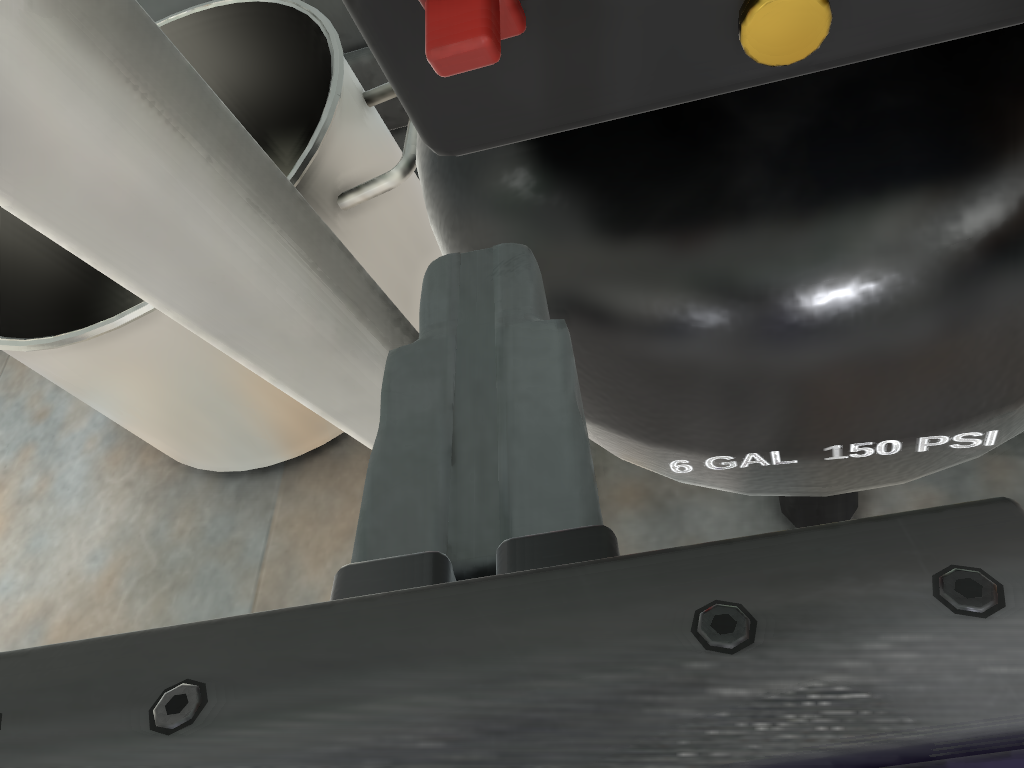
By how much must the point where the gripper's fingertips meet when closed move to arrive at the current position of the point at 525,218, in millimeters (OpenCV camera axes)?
(8, -40, 105)

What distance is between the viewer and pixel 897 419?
0.802 ft

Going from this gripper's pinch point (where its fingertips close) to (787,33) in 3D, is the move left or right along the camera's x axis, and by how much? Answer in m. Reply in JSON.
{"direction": "right", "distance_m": 0.059}

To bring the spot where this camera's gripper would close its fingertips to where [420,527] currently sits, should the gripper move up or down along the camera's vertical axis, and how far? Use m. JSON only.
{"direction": "down", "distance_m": 0.029}

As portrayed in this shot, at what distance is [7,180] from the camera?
0.17 metres

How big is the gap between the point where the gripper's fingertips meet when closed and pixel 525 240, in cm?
11.0

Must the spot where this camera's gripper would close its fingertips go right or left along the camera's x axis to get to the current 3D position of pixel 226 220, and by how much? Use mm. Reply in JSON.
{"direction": "left", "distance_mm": 63}

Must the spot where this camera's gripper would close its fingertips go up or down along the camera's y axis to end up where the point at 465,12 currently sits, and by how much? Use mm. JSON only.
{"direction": "up", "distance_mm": 58}

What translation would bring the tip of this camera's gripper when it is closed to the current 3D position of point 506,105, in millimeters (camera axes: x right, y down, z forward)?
(2, -53, 38)

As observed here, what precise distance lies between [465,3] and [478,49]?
0.033ft

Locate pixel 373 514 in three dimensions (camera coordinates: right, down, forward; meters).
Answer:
(-0.016, 0.015, 0.092)

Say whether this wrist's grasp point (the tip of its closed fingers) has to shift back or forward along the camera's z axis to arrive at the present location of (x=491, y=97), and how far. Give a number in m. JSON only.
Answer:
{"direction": "forward", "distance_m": 0.036}

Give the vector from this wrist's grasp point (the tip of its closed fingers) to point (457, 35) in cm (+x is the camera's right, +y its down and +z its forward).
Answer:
(-0.7, -5.3, 0.0)

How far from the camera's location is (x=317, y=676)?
2.50 inches

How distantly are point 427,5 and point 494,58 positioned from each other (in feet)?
0.06

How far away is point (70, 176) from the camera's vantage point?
0.17m

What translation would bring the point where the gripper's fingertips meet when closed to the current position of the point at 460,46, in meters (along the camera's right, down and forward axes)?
(-0.006, -0.051, 0.000)

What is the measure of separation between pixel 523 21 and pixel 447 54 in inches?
0.96

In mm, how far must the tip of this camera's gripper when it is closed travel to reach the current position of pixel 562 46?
67

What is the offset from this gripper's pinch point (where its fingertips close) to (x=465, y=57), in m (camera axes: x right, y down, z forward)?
(-0.005, -0.050, 0.002)
